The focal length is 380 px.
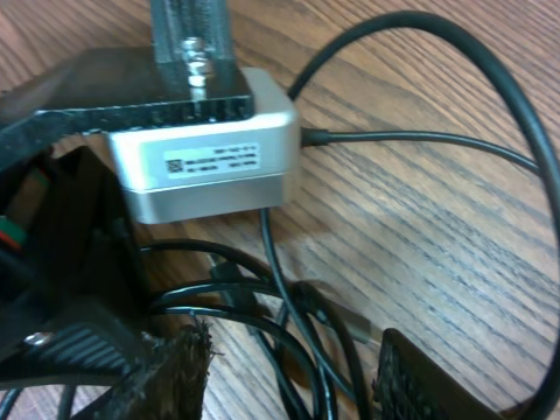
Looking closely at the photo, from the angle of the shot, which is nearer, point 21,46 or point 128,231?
point 128,231

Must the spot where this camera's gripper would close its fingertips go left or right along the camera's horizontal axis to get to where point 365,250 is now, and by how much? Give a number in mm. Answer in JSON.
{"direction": "right", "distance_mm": 35}

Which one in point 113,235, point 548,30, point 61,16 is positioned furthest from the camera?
point 61,16

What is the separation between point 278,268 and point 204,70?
9.6 centimetres

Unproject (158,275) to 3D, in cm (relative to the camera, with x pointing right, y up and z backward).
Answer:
(-5.9, -3.2, -18.5)

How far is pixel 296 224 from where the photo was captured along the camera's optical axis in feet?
0.585

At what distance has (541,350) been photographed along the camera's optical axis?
149mm

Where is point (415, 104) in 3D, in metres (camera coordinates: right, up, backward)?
(0.066, 0.051, -0.180)

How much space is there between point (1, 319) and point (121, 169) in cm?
3.9

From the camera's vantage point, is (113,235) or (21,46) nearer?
(113,235)

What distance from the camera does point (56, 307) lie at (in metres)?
0.087

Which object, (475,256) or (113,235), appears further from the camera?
(475,256)

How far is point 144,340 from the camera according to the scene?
5.26 inches

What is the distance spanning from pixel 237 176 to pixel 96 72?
0.041m

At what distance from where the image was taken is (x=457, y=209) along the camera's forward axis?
0.546ft

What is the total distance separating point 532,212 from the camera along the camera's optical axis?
160 millimetres

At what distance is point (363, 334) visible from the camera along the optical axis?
0.163m

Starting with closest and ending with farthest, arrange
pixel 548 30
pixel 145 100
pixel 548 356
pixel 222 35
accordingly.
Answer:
1. pixel 145 100
2. pixel 222 35
3. pixel 548 356
4. pixel 548 30

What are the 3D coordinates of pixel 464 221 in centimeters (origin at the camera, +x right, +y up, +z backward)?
(8.3, -0.5, -16.5)

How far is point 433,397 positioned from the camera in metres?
0.060

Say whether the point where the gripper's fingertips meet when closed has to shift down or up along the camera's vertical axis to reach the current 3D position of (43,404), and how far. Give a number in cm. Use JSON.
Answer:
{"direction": "down", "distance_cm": 5.8}

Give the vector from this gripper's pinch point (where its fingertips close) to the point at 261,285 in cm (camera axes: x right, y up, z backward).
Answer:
(-1.2, 0.2, -7.1)

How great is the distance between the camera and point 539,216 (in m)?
0.159

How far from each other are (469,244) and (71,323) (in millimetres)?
152

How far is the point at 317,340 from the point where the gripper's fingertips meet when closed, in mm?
63

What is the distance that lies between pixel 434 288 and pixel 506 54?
11.9 centimetres
